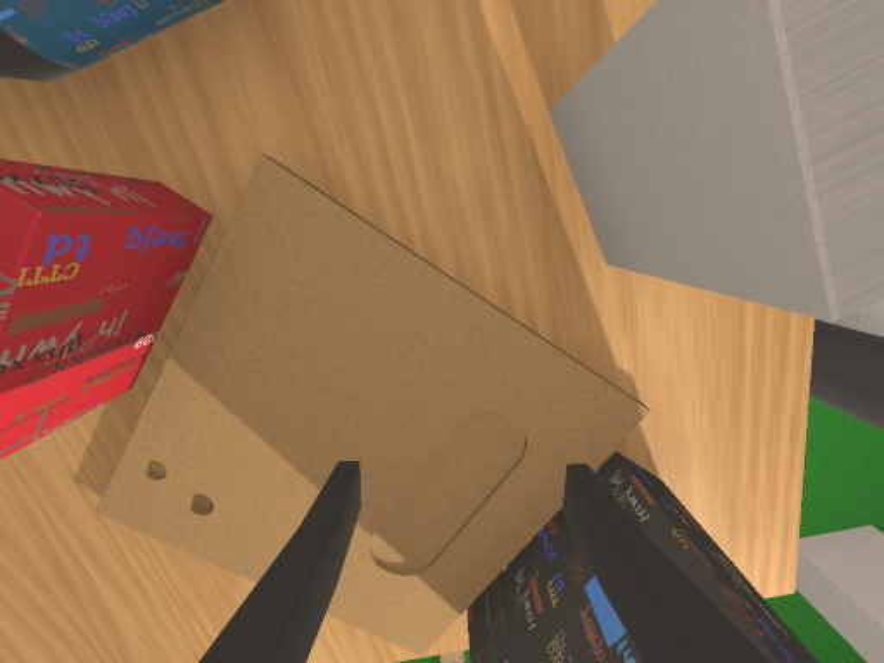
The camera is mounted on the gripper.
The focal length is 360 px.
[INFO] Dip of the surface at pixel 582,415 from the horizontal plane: 0°
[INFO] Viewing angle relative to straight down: 17°
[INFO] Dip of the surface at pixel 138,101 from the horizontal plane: 0°
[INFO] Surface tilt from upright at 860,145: 90°
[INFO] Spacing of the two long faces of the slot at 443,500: 0.04 m
